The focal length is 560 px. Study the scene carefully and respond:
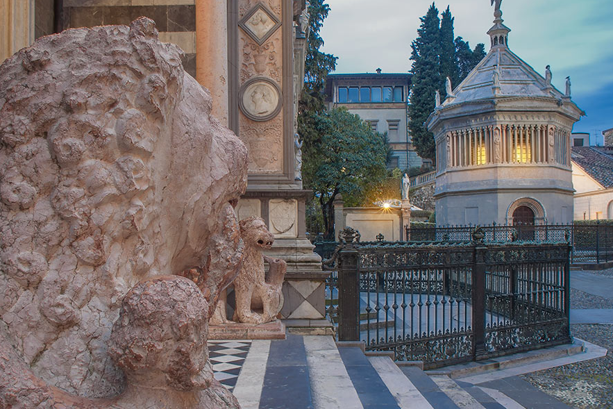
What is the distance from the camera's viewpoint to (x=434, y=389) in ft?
16.0

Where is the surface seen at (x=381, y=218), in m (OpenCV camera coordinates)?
(3.57, 0.71, 27.65)

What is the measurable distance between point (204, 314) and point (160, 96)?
44cm

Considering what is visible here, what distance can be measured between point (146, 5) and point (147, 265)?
5.77 meters

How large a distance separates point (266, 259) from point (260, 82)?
2347mm

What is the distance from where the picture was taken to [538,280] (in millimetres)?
9020

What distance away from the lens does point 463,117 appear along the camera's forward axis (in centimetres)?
3945

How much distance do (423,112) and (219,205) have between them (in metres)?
50.2

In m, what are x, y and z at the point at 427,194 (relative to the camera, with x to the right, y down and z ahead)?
(10.13, -0.73, 48.68)

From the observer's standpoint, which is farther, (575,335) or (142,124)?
(575,335)

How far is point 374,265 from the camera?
7.08 metres

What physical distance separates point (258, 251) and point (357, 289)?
1.40m

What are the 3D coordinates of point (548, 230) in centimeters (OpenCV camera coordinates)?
(1279, 148, 3116)

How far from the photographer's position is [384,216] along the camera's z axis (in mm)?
27652

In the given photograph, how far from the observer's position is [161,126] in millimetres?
1094

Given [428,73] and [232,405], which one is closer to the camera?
[232,405]

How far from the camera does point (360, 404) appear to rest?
3.84m

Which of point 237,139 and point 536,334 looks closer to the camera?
point 237,139

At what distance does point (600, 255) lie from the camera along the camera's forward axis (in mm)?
24466

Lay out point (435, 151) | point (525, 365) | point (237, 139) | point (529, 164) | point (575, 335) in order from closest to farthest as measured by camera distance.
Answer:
point (237, 139) → point (525, 365) → point (575, 335) → point (529, 164) → point (435, 151)

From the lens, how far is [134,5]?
6179 millimetres

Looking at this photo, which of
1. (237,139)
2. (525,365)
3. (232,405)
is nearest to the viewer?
(232,405)

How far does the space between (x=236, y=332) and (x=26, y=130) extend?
16.8ft
